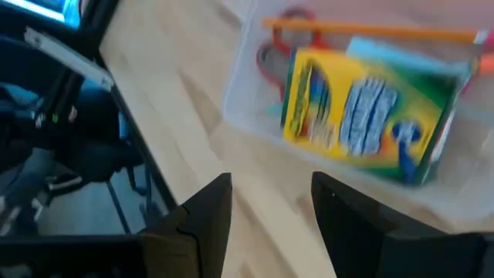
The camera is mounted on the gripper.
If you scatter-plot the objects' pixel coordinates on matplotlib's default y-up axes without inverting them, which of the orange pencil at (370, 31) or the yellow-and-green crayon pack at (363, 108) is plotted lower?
The orange pencil
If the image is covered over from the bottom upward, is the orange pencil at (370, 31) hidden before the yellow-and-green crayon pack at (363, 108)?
No
